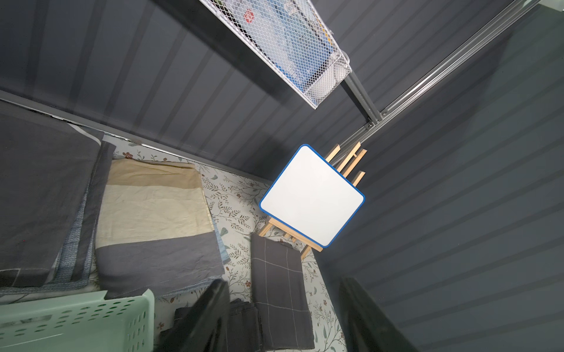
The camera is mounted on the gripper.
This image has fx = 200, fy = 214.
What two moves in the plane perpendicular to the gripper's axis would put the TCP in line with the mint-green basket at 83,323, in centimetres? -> Left: 26.1 centimetres, down: 19.2 centimetres.
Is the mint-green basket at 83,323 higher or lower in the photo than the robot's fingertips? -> Lower.
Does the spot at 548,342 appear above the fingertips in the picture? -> No.
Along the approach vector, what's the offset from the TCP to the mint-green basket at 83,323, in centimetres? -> Approx. 8.7 centimetres.
